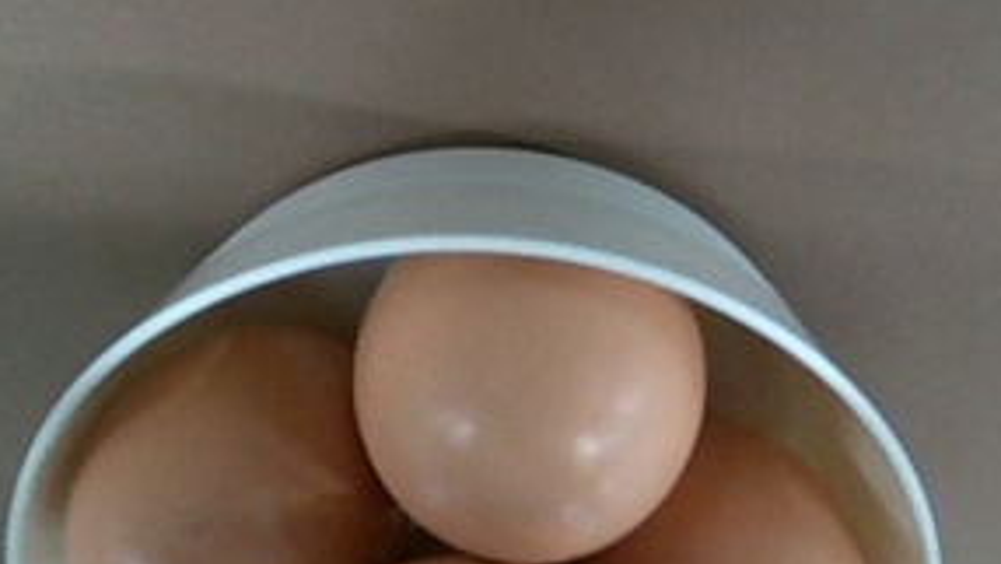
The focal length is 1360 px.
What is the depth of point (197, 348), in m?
0.172
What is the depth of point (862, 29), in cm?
17.8
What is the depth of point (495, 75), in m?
0.182
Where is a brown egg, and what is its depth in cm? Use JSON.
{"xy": [533, 394], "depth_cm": 15.2}
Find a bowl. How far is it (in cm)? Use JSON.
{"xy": [306, 260], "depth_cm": 14.7}
